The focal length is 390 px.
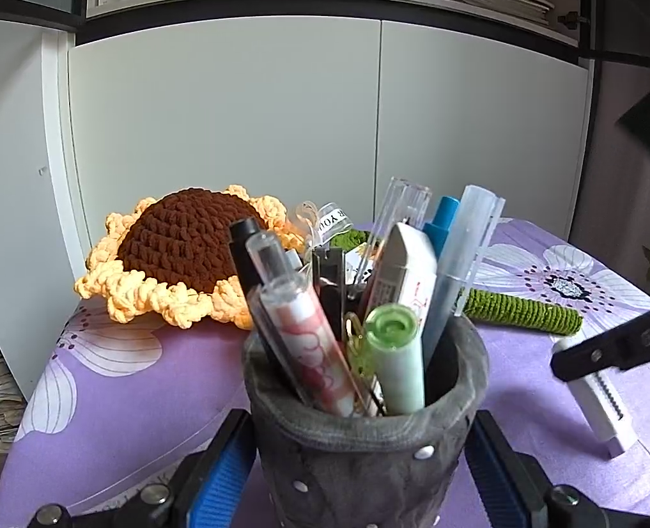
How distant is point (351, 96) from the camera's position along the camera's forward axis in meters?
0.616

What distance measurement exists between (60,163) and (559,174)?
3.265ft

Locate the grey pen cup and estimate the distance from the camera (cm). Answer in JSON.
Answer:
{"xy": [363, 474], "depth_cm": 8.1}

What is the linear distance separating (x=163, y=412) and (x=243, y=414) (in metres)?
0.129

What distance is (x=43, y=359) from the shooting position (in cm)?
58.5

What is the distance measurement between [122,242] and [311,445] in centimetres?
28.8

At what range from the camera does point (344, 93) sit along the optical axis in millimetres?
610

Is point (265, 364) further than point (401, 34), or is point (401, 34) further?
point (401, 34)

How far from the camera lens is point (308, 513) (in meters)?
0.095

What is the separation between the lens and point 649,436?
0.531ft

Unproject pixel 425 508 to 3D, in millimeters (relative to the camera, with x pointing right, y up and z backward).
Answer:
(28, -70, -94)

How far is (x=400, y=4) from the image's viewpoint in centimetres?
58.1

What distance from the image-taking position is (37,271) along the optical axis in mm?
528

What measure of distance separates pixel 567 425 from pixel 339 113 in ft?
1.877

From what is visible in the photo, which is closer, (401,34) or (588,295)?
(588,295)

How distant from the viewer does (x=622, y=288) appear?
13.33 inches

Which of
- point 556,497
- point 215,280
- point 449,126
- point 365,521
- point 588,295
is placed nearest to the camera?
point 556,497

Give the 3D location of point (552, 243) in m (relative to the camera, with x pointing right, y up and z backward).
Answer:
(0.293, 0.035, -0.450)
